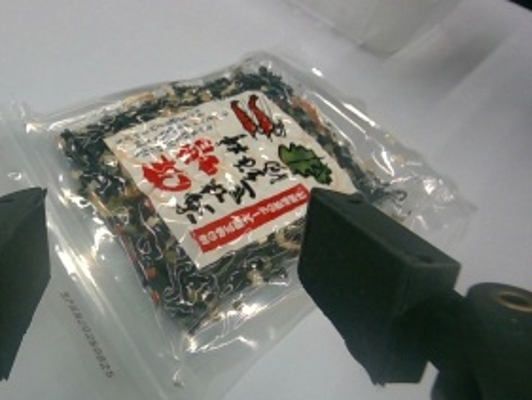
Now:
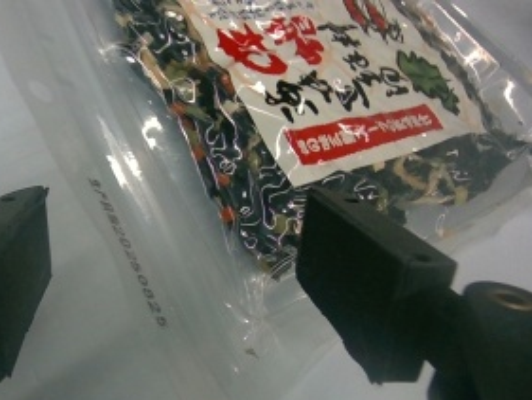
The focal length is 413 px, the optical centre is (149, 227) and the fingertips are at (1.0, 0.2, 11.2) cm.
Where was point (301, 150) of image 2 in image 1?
[203, 242]
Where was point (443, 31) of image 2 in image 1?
[324, 114]
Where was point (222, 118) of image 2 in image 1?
[147, 231]
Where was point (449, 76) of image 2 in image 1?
[323, 154]
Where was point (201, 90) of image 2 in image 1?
[132, 213]
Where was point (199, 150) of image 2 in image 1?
[134, 256]
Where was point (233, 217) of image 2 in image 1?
[159, 297]
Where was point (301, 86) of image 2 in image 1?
[202, 194]
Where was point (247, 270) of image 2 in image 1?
[171, 331]
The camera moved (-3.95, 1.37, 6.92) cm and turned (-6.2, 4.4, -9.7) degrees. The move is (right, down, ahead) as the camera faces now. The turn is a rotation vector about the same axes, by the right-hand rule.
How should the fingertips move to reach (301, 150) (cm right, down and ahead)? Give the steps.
Same point in image 1: (203, 242)
Lens distortion: small
With the camera's turn undone = (203, 242) rotated by (6.2, -4.4, 9.7) degrees = (172, 204)
Shift in x = 172 - 301 = -129 px
Pixels from centre = 172 - 149 = 23 px
Depth = (focal length * move right - pixels from centre * move ahead) / shift = (413 * (-3.95) - 23 * 6.92) / (-129) = (-1631.35 - 159.16) / (-129) = -1790.51 / (-129) = 13.9 cm
Right of the camera = (x - centre x) * depth / focal length = (301 - 149) * 13.9 / 413 = 5.1 cm
Down from the camera = (y - centre y) * depth / focal length = (150 - 227) * 13.9 / 413 = -2.6 cm
Offset = (right, down, depth) - fingertips = (5.1, -2.6, 13.9) - (1.0, 0.2, 11.2) = (4.1, -2.8, 2.7) cm
If I closed now, would that point be between the fingertips? no
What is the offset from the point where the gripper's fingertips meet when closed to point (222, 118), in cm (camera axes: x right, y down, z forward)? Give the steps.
Same point in image 1: (147, 231)
Lens distortion: small
With the camera's turn undone = (147, 231) rotated by (6.2, -4.4, 9.7) degrees = (118, 183)
Shift in x = 118 - 222 = -104 px
Pixels from centre = 118 - 149 = -31 px
Depth = (focal length * move right - pixels from centre * move ahead) / shift = (413 * (-3.95) - (-31) * 6.92) / (-104) = (-1631.35 - (-214.52)) / (-104) = -1416.83 / (-104) = 13.6 cm
Right of the camera = (x - centre x) * depth / focal length = (222 - 149) * 13.6 / 413 = 2.4 cm
Down from the camera = (y - centre y) * depth / focal length = (118 - 227) * 13.6 / 413 = -3.6 cm
Offset = (right, down, depth) - fingertips = (2.4, -3.6, 13.6) - (1.0, 0.2, 11.2) = (1.4, -3.8, 2.4) cm
If I closed now, would that point be between the fingertips? no
